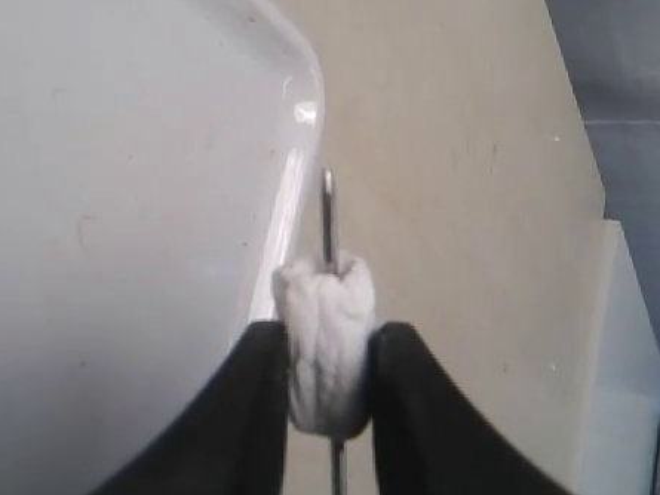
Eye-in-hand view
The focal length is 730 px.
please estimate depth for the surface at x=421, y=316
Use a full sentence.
The range from the camera to the surface at x=421, y=316 is 445 mm.
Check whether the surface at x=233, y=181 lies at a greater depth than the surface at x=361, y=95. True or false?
False.
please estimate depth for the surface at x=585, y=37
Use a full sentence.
From where the picture was taken, the surface at x=585, y=37 is about 834 mm away.
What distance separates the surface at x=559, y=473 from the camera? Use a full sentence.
The surface at x=559, y=473 lies at roughly 786 mm from the camera.
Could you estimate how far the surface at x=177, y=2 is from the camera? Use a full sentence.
Measured from the camera, the surface at x=177, y=2 is 233 mm away.
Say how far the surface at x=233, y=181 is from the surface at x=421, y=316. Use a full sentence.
The vector from the surface at x=233, y=181 to the surface at x=421, y=316 has a length of 209 mm.
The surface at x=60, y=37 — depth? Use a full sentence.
The surface at x=60, y=37 appears at a camera distance of 196 mm.
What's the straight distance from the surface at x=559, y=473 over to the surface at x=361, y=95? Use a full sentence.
The distance from the surface at x=559, y=473 to the surface at x=361, y=95 is 573 mm.
